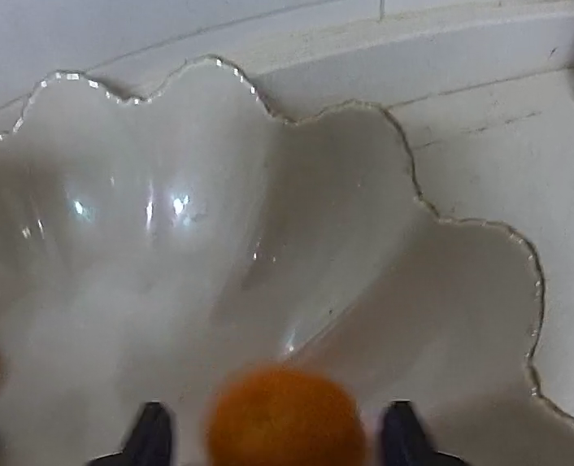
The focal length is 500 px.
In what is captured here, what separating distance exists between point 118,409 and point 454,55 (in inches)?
9.01

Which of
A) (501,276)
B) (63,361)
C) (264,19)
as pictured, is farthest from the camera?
(264,19)

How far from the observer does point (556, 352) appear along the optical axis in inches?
6.98

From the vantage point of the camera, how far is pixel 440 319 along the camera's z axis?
5.46 inches

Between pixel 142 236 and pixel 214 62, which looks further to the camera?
pixel 142 236

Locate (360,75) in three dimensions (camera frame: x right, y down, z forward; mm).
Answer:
(35, -76, 232)

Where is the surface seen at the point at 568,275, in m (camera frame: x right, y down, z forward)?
(0.124, 0.016, 0.196)

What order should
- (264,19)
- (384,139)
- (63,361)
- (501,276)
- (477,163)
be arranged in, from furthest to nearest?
(477,163)
(264,19)
(63,361)
(384,139)
(501,276)

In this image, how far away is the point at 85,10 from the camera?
0.172 m

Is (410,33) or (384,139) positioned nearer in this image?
(384,139)

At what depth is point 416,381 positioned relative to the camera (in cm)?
14.1

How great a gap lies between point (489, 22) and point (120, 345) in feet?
0.768

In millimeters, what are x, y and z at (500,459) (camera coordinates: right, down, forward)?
(56, 58, 112)

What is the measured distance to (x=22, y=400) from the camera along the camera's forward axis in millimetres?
172

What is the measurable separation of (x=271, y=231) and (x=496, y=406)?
0.097 metres

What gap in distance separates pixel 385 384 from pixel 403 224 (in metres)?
0.050

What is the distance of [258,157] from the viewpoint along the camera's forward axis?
0.572 ft

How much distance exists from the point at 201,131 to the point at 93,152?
45 mm

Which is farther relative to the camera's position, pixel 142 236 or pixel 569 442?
pixel 142 236

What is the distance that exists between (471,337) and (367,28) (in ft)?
0.510

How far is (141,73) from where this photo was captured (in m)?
0.204

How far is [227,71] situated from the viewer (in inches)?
6.74

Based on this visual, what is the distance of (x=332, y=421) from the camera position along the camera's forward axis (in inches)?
5.04
